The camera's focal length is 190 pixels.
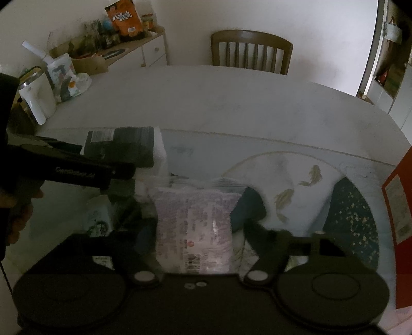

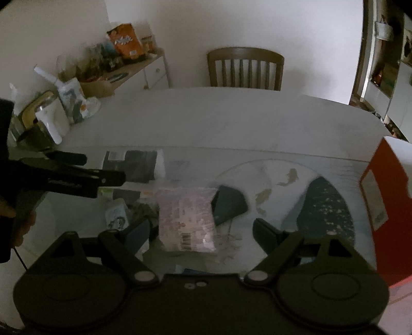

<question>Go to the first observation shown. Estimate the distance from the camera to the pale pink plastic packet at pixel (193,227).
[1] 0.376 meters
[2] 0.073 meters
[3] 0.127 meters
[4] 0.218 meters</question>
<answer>[3] 0.127 meters</answer>
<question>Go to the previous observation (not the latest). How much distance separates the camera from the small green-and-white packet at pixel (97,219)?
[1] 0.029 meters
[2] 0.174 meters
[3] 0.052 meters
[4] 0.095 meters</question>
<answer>[2] 0.174 meters</answer>
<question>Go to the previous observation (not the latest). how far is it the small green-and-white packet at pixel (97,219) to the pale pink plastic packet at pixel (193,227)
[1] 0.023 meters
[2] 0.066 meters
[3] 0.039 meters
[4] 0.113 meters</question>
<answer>[4] 0.113 meters</answer>
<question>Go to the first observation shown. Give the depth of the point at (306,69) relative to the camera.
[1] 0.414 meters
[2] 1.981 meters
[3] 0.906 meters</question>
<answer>[3] 0.906 meters</answer>
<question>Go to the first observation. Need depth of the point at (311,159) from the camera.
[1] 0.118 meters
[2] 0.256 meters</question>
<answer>[2] 0.256 meters</answer>
